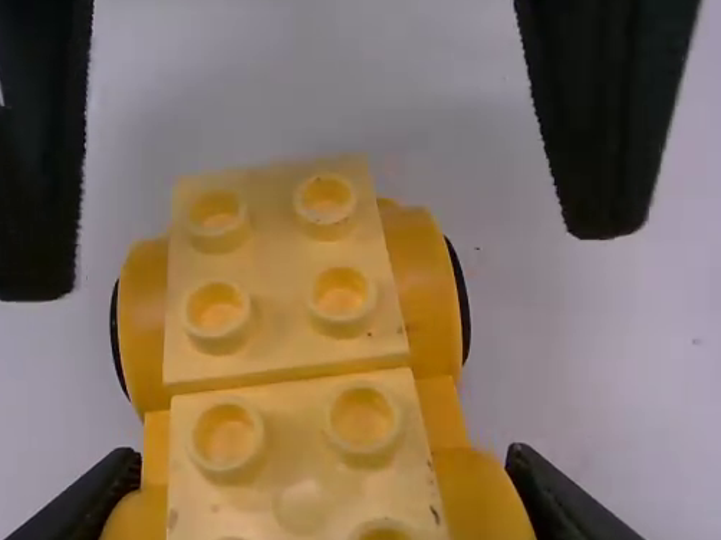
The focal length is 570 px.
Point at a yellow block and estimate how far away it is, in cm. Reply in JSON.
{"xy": [305, 497], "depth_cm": 6.4}
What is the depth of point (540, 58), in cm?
8.0
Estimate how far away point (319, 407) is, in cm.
7.0
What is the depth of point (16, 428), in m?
0.112
